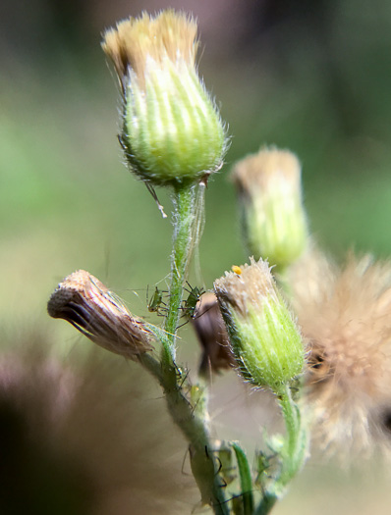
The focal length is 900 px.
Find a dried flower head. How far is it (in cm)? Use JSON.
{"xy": [165, 100], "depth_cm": 5.3}
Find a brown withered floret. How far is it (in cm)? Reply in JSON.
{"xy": [99, 315], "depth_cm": 5.1}
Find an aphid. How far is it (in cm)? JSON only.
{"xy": [192, 301], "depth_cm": 5.5}
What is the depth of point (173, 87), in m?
0.054
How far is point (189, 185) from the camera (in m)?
0.054
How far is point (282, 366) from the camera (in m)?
0.051
